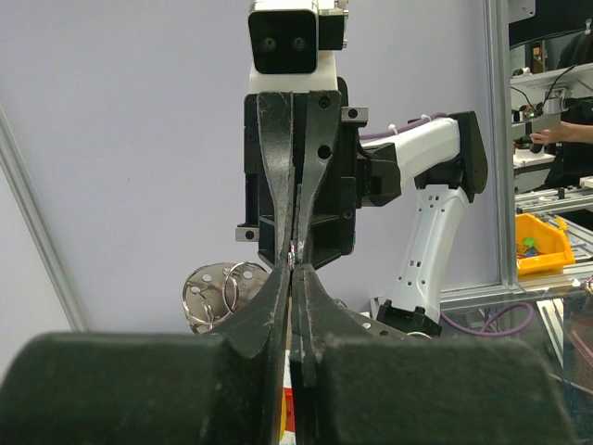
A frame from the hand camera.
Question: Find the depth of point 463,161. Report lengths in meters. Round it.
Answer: about 0.51 meters

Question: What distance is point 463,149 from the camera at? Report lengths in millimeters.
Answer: about 501 millimeters

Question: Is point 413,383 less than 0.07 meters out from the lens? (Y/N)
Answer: Y

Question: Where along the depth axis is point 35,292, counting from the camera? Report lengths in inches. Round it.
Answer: about 32 inches

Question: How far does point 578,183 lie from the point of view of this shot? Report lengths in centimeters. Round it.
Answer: about 131 centimeters

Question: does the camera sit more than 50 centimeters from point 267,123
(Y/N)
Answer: N

